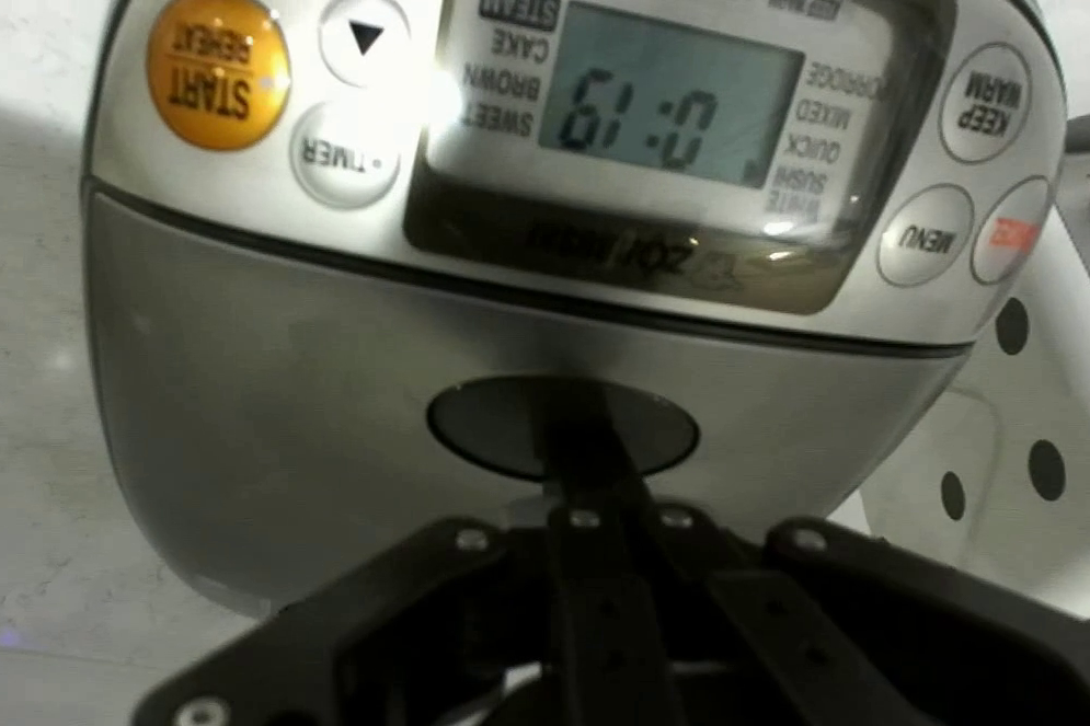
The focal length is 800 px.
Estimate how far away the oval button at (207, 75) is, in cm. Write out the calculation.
True size ≈ 2.4 cm
Edges: (147, 75), (289, 75)
Apparent size = 289 − 147 = 142 px
Depth = focal length × true size / apparent size = 800 × 2.4 / 142 = 13.5 cm
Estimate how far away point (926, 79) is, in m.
0.14
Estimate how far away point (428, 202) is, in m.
0.14
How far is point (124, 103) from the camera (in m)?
0.14
